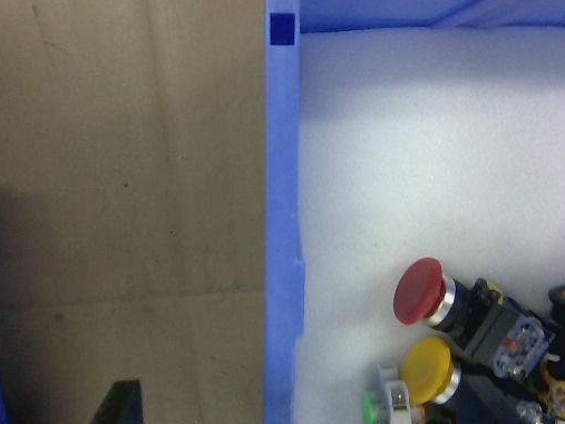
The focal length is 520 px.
Question: Depth order question: does the point at [498, 124] come after the point at [179, 247] going away from the camera?
Answer: Nope

Question: Does the point at [444, 135] fall at a range of less than 70 centimeters from the camera?
Answer: Yep

Question: How far off is the point at [179, 247] from the point at [444, 135]? Tell me briefly.
Answer: Looks like 17.1 centimeters.

Question: Give the depth of the point at [308, 152] relative to the camera. Tell me briefly.
Answer: Estimated at 28.8 centimeters.

Question: Give me the direct distance from the point at [308, 152] to the point at [70, 47]. Answer in a sentence.
Answer: It comes to 15.5 centimeters.

Question: what's the real distance the point at [498, 124] to the point at [62, 141]
Tell me briefly.
Answer: approx 25.4 centimeters

